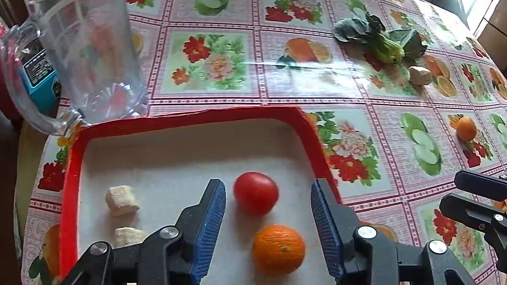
Do you know how wide the red tomato is? Reply in plain English. About 1.3 inches across.
Report the depth value at the red tomato. Reply in plain English. I'd say 6.6 inches.
Camera-to-small orange near <278, 250> range? Reply in plain English. Roughly 5.5 inches from the viewpoint.
